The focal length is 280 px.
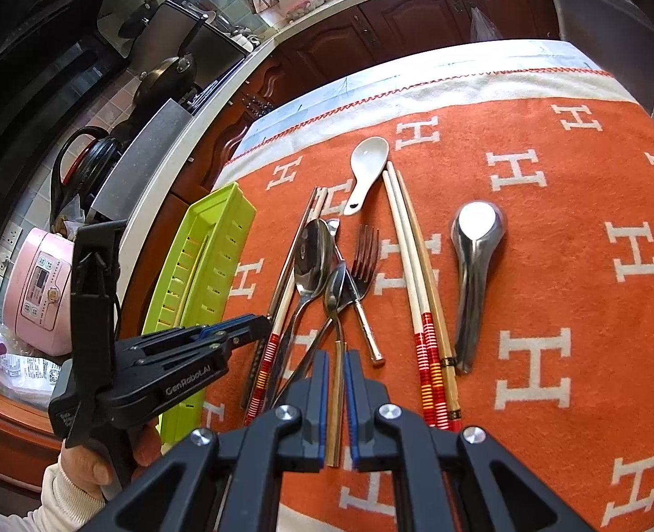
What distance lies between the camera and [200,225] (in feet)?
1.227

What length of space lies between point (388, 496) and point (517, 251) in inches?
6.77

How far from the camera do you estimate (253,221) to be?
32.5cm

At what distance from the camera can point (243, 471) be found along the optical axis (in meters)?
0.050

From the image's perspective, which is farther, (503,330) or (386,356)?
(386,356)

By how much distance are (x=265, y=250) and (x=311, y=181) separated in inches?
3.63

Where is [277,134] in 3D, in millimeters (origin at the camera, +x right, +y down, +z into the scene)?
(-81, -217, 412)

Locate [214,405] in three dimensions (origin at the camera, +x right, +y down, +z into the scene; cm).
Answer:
(-11.1, 13.3, 22.5)

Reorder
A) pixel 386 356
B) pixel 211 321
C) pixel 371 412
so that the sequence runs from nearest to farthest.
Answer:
pixel 371 412 < pixel 386 356 < pixel 211 321

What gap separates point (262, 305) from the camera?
0.814 ft

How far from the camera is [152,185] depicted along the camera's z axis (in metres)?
0.431

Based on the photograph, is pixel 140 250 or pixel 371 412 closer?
pixel 371 412

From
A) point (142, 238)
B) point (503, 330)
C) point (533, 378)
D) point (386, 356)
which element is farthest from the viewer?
point (142, 238)

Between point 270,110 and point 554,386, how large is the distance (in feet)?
2.980

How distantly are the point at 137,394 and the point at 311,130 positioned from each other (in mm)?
368

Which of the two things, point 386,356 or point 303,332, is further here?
point 303,332

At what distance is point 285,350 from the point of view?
20.6 cm

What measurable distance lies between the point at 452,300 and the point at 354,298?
6.9cm

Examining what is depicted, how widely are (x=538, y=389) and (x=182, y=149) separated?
2.131 ft

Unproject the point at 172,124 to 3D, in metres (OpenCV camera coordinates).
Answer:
(-0.369, -0.344, 0.519)

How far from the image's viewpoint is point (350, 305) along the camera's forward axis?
0.195 m

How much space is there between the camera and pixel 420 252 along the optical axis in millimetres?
180

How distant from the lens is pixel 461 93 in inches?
9.39
